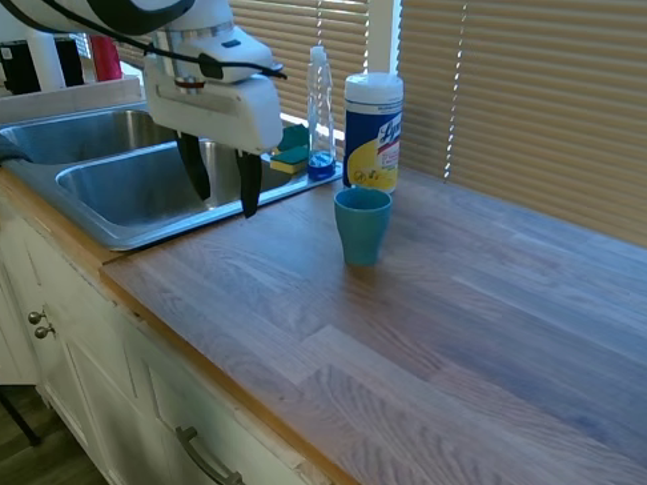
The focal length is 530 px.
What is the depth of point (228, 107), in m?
0.564
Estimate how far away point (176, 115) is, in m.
0.625
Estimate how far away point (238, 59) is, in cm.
52.1
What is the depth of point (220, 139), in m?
0.595
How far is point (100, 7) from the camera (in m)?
0.431
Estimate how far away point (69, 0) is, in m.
0.440
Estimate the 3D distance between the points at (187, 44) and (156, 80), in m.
0.108
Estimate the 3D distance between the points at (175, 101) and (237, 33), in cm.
11.3
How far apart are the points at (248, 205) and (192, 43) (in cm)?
19.1
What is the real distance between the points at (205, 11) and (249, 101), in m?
0.095
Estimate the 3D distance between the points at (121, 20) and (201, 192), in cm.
27.3
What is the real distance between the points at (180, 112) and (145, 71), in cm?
6.5
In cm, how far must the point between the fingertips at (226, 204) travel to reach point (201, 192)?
4.1
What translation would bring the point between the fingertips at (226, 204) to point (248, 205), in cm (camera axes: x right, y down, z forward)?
3.4, 0.7, -4.1
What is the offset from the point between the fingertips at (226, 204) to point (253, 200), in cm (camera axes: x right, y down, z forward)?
4.0, 0.0, -3.7
